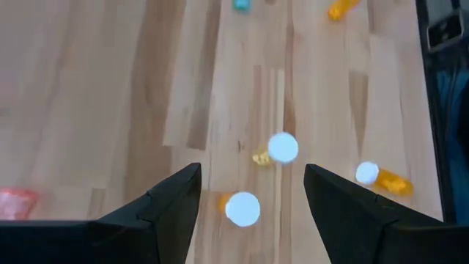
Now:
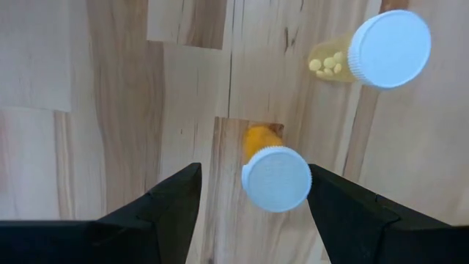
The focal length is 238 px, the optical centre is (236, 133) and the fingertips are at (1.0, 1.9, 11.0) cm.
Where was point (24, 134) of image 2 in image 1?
[66, 206]
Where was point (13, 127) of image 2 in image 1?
[60, 201]
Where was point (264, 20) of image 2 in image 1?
[227, 136]
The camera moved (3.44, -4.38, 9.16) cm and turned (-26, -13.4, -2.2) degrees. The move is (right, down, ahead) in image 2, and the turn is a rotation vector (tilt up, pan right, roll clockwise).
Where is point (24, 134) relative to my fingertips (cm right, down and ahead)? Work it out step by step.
Match in image 1: (66, 206)
Lens distortion: small
Corrected for the turn = (66, 206) rotated by (26, 13.4, 2.2) degrees = (142, 88)
Disparity in x = 142 - 24 = 118 px
Pixels from centre = 142 - 236 = -94 px
Depth = (focal length × move right - pixels from centre × move ahead) / disparity = (238 × 3.44 - (-94) × 9.16) / 118 = (818.72 - (-861.04)) / 118 = 1679.76 / 118 = 14.2 cm
Right of the camera ≈ -12.8 cm
Down from the camera ≈ 0.0 cm
From the fingertips = (right, down, depth) - fingertips = (-12.8, 0.0, 14.2) - (1.0, 1.9, 11.0) = (-13.8, -1.9, 3.2) cm
If I closed now, would that point be between the fingertips? no
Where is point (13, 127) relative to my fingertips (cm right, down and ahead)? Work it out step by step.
Match in image 1: (60, 201)
Lens distortion: small
Corrected for the turn = (60, 201) rotated by (26, 13.4, 2.2) degrees = (137, 84)
Disparity in x = 137 - 13 = 124 px
Pixels from centre = 137 - 236 = -99 px
Depth = (focal length × move right - pixels from centre × move ahead) / disparity = (238 × 3.44 - (-99) × 9.16) / 124 = (818.72 - (-906.84)) / 124 = 1725.56 / 124 = 13.9 cm
Right of the camera ≈ -13.2 cm
Down from the camera ≈ -0.4 cm
From the fingertips = (right, down, depth) - fingertips = (-13.2, -0.4, 13.9) - (1.0, 1.9, 11.0) = (-14.2, -2.3, 2.9) cm
If I closed now, would that point be between the fingertips? no
